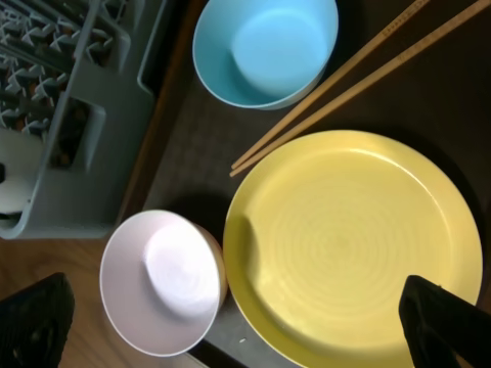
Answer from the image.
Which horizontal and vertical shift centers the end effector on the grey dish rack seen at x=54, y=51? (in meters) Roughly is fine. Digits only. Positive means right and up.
[-0.21, 0.05]

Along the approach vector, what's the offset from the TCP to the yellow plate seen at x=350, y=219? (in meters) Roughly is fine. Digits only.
0.16

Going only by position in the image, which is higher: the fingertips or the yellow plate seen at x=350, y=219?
the yellow plate seen at x=350, y=219

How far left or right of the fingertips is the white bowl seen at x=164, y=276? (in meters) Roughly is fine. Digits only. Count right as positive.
-0.07

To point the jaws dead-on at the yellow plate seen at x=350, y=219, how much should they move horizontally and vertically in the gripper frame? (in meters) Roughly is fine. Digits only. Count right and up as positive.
[0.09, -0.07]

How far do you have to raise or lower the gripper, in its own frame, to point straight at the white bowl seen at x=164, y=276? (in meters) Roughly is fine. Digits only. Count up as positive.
-0.15

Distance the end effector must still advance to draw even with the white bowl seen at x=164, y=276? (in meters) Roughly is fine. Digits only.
0.18

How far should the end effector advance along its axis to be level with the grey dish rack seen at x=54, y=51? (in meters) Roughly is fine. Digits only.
0.35

